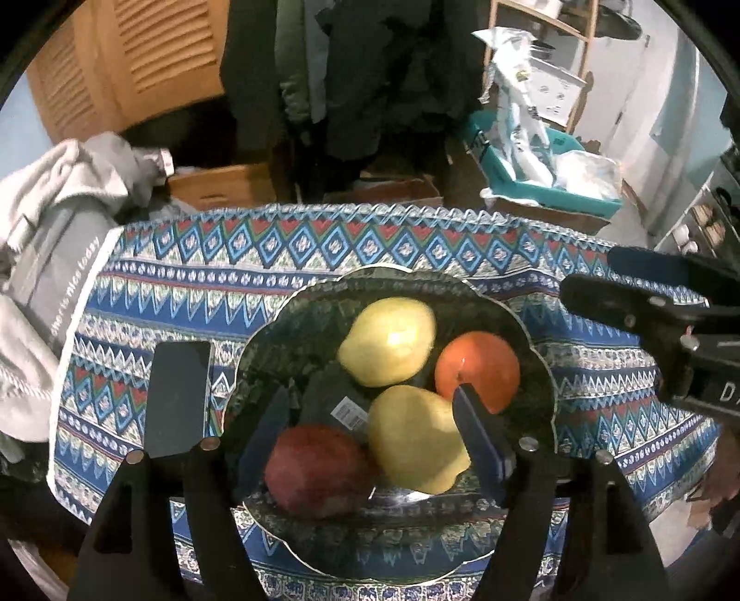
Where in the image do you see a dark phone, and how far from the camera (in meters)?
(178, 398), 0.213 meters

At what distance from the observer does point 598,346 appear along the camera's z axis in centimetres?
24.2

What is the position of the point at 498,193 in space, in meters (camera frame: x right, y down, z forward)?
(0.227, -0.205, 0.422)

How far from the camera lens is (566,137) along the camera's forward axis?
509mm

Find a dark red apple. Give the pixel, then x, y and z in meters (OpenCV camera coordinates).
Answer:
(319,472), at (-0.029, 0.095, 0.147)

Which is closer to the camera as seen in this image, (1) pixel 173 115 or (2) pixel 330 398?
(2) pixel 330 398

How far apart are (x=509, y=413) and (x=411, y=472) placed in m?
0.095

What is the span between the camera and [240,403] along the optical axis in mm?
186

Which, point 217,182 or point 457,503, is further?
point 217,182

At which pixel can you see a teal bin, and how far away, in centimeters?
[546,180], 43.5 centimeters

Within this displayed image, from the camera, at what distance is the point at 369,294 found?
233mm

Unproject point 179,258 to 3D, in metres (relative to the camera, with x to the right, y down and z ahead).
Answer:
(-0.218, -0.061, 0.273)

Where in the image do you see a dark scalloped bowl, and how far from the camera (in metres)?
(532,385), 0.186 metres

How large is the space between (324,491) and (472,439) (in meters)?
0.106

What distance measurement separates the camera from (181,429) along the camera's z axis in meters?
0.199

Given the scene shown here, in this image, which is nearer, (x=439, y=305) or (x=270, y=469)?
(x=270, y=469)

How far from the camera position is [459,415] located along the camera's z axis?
0.101 metres

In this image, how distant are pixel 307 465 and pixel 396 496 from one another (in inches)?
3.46

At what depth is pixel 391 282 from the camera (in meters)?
0.232

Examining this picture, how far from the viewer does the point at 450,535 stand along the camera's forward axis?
166mm

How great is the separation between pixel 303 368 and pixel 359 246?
134mm
